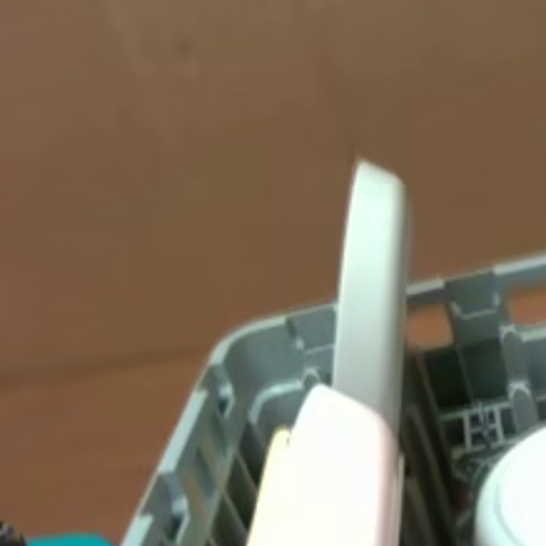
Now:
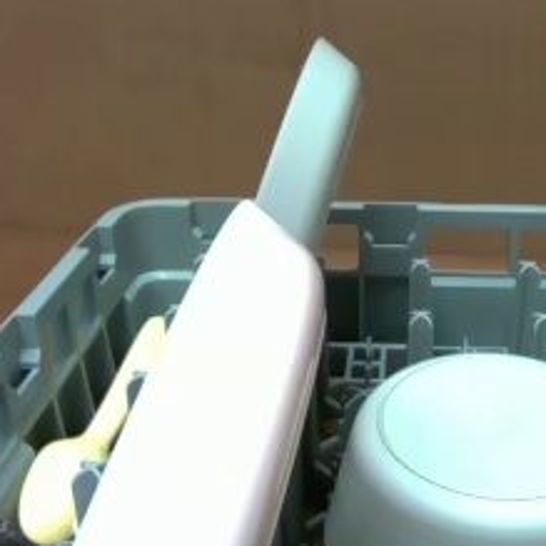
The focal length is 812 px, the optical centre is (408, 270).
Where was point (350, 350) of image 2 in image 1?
[465, 418]
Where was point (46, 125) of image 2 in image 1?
[146, 265]
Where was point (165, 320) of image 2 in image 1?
[288, 431]
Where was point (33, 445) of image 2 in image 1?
out of view
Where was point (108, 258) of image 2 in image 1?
[226, 389]
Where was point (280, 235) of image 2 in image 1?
[351, 404]
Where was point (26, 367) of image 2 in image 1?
[178, 517]
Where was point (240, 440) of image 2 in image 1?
out of view
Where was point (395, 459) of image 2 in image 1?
out of view
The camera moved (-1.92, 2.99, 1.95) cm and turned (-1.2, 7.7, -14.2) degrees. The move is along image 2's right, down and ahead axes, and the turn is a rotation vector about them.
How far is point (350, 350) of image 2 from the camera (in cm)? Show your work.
In image 1: (465, 418)
Lens distortion: small
With the camera's turn undone = (465, 418) rotated by (1.2, -7.7, 14.2) degrees = (321, 397)
Shift in y = 397 - 350 = 47 px
Pixels from centre = 397 - 270 = 127 px
Depth = (focal length × move down - pixels from centre × move ahead) / shift = (812 × 2.99 - 127 × 1.95) / 47 = (2427.88 - 247.65) / 47 = 2180.23 / 47 = 46.4 cm
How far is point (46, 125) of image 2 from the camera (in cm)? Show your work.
In image 1: (146, 265)
Lens distortion: small
With the camera's turn undone = (146, 265) rotated by (1.2, -7.7, 14.2) degrees = (32, 166)
Shift in y = 166 - 125 = 41 px
Pixels from centre = 166 - 270 = -104 px
Depth = (focal length × move down - pixels from centre × move ahead) / shift = (812 × 2.99 - (-104) × 1.95) / 41 = (2427.88 - (-202.8)) / 41 = 2630.68 / 41 = 64.2 cm
